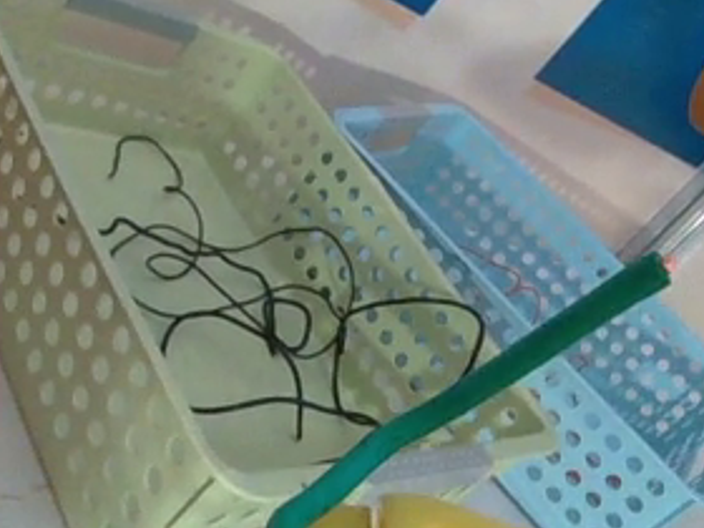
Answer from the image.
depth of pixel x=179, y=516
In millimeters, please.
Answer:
Maybe 312 mm.
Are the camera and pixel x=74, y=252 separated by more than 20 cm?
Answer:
yes
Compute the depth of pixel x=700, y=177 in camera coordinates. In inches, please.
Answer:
36.2 in or so.
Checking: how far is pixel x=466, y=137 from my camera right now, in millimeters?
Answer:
Close to 722 mm.
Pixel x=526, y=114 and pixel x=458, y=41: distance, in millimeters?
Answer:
Just about 109 mm.
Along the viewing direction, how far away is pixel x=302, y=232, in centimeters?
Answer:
Maybe 55.2 cm.
